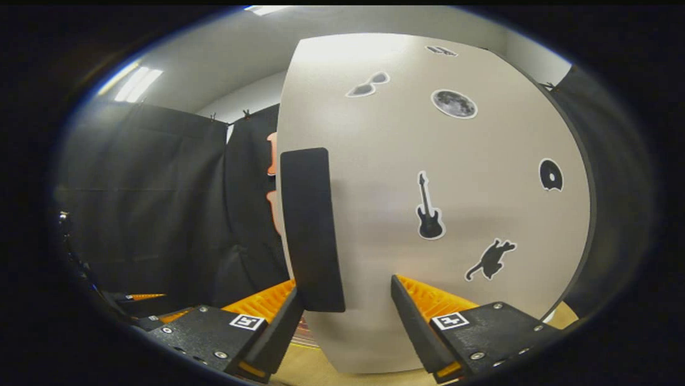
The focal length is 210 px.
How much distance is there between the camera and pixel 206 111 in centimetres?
183.2

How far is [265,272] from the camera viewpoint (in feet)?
2.807

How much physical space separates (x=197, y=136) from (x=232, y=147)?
0.290 m

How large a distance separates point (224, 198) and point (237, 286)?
1.808 ft

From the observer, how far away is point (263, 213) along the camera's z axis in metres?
1.015

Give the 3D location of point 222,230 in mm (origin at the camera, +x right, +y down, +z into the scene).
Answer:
(-618, 210, 869)

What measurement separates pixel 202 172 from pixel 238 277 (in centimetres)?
67.3

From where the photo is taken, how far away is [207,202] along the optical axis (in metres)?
0.887

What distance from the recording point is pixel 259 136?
44.84 inches

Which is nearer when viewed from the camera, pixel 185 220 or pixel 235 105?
pixel 185 220

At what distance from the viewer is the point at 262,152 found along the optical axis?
109.2 cm

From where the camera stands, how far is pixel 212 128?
3.630 feet

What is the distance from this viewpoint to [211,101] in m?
1.864

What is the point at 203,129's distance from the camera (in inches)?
39.00

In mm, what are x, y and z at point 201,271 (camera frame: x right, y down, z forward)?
(-860, 517, 881)

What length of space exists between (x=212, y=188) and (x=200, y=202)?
0.112m

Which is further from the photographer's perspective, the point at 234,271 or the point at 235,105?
the point at 235,105

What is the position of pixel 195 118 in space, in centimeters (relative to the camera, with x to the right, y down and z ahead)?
(-93.8, -55.2, 91.9)

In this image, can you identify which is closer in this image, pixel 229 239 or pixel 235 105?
pixel 229 239

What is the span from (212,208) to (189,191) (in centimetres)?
21.2

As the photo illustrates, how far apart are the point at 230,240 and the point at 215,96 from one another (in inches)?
84.63
